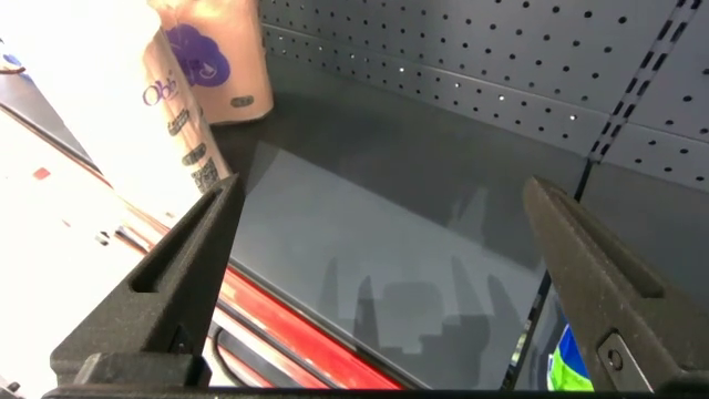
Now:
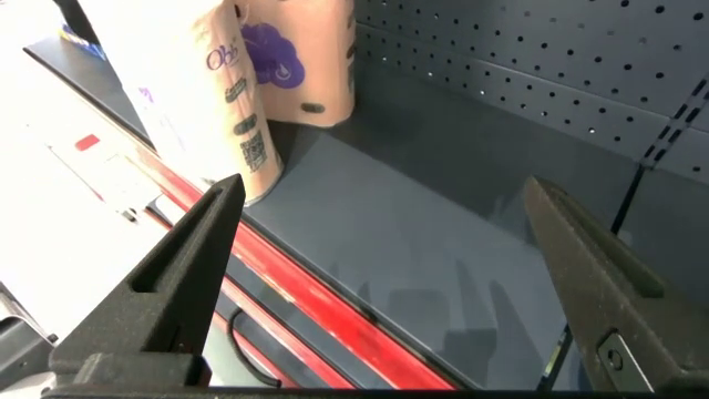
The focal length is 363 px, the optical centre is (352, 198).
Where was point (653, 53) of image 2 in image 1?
[587, 55]
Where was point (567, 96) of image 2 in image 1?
[515, 98]
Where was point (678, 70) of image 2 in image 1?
[612, 71]
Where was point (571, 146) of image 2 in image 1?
[523, 146]
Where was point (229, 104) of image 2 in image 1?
[174, 137]
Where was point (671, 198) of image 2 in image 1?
[618, 191]
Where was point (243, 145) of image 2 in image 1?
[194, 175]
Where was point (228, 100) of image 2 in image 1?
[172, 133]
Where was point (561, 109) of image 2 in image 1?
[510, 110]
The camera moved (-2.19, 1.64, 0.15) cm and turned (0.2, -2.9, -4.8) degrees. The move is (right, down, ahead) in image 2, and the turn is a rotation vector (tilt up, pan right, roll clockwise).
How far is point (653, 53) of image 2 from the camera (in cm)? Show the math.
Match in image 1: (587, 55)
Lens distortion: small
Without the rotation = (587, 55) rotated by (-0.2, 2.9, 4.8) degrees = (625, 73)
Disparity in x = 625 - 653 = -28 px
Pixels from centre = 625 - 352 = 273 px
Depth = (focal length * move right - pixels from centre * move ahead) / disparity = (363 * (-2.19) - 273 * 0.15) / (-28) = (-794.97 - 40.95) / (-28) = -835.92 / (-28) = 29.9 cm
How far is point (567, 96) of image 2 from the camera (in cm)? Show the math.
Match in image 1: (515, 98)
Lens distortion: small
Without the rotation = (515, 98) rotated by (-0.2, 2.9, 4.8) degrees = (545, 112)
Disparity in x = 545 - 567 = -22 px
Pixels from centre = 545 - 352 = 193 px
Depth = (focal length * move right - pixels from centre * move ahead) / disparity = (363 * (-2.19) - 193 * 0.15) / (-22) = (-794.97 - 28.95) / (-22) = -823.92 / (-22) = 37.5 cm
